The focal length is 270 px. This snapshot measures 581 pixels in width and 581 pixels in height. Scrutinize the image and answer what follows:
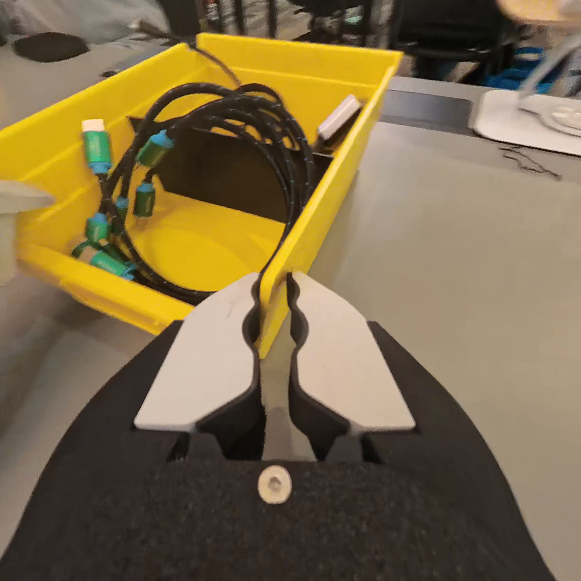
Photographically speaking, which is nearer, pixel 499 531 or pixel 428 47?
pixel 499 531

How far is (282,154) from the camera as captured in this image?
8.05 inches

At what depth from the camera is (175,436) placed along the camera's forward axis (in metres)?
0.059

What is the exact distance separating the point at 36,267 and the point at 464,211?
1.194 ft

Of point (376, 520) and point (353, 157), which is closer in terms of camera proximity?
point (376, 520)

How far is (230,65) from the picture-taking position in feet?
0.990

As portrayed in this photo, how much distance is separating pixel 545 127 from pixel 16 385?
62.1cm

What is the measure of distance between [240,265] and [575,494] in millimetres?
249

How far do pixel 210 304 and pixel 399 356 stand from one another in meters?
0.066

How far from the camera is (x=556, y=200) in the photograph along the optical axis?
29.6 centimetres

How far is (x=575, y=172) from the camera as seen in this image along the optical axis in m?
0.325

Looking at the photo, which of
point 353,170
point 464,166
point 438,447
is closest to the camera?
point 438,447

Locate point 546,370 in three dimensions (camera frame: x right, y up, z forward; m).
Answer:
(0.169, -0.053, 0.189)

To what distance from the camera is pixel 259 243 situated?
0.251 metres

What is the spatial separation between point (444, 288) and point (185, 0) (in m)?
1.243

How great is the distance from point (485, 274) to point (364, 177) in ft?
0.536

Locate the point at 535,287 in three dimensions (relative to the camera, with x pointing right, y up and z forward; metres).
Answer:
(0.195, 0.002, 0.229)

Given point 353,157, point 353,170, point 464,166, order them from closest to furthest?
point 353,157 < point 353,170 < point 464,166

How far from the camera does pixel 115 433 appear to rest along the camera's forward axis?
2.29 inches

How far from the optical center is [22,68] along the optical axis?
1.869 ft

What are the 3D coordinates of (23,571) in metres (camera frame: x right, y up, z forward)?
(-0.041, -0.044, 0.039)

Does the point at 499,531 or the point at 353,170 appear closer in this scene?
the point at 499,531

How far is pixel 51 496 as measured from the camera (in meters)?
0.048
